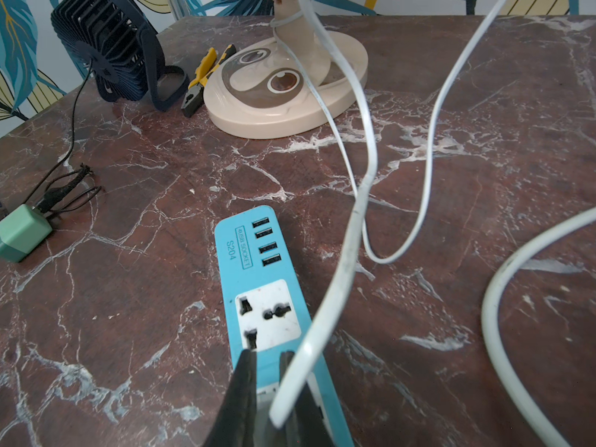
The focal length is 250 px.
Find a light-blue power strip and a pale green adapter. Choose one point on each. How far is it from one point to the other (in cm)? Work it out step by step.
Light-blue power strip: pixel (252, 252), depth ≈ 16.8 cm
Pale green adapter: pixel (13, 238), depth ≈ 25.5 cm
Difference across the image ≈ 24.8 cm
Depth difference = 25.5 − 16.8 = 8.7 cm
Straight-line distance = √(difference across the image² + depth difference²) = √(24.8² + 8.7²) = 26.3 cm
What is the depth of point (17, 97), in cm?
51.2
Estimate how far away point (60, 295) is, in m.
0.231
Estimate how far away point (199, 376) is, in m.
0.167
